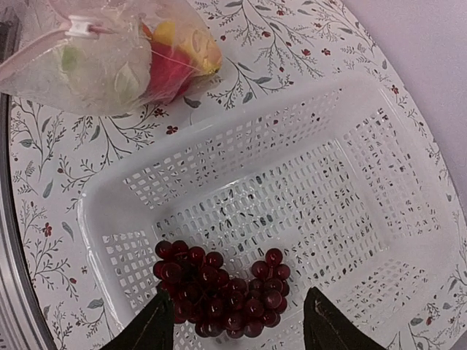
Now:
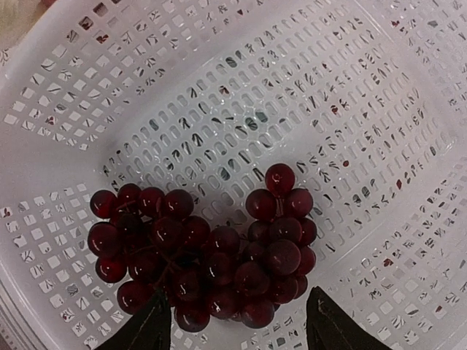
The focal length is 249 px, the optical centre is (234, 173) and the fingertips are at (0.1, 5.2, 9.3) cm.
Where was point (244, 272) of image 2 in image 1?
[251, 303]
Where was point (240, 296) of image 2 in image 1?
[245, 317]
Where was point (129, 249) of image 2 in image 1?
[181, 281]
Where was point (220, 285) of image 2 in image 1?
[235, 309]
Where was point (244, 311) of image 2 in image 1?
[247, 325]
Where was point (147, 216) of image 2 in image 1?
[192, 263]
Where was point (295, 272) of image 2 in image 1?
[276, 308]
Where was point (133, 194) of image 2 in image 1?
[184, 248]
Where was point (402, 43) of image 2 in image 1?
[365, 183]
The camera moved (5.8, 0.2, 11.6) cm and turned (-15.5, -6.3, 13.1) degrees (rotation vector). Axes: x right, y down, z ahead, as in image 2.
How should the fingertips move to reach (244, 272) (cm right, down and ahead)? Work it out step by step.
In image 1: (251, 303)
Lens distortion: too large to triangulate
Estimated depth ≈ 12.4 cm
Right of the camera ≈ 0.5 cm
Down from the camera ≈ 5.2 cm
From the fingertips = (right, down, depth) - fingertips = (0.5, 5.2, 12.4) - (0.1, 5.2, 9.3) = (0.4, 0.0, 3.1) cm
Is that point where the fingertips would close? no
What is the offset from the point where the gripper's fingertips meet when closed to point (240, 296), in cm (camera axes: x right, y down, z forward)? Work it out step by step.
In image 1: (245, 317)
Lens distortion: too large to triangulate
Estimated depth ≈ 12.7 cm
Right of the camera ≈ 0.3 cm
Down from the camera ≈ 6.8 cm
From the fingertips = (right, down, depth) - fingertips = (0.3, 6.8, 12.7) - (0.1, 5.2, 9.3) = (0.2, 1.6, 3.4) cm
Is that point where the fingertips would close? no
